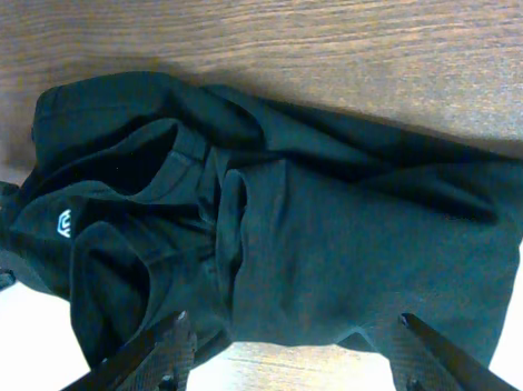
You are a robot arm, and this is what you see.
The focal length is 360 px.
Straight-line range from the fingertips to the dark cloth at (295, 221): 13.1cm.
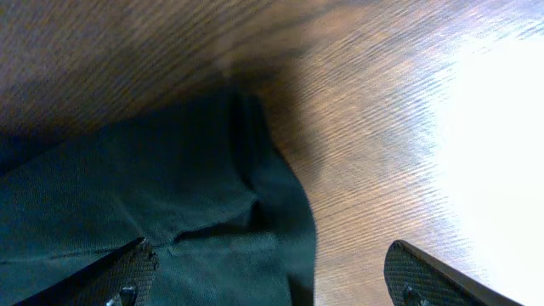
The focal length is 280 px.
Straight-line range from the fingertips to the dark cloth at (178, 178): 6.8cm.
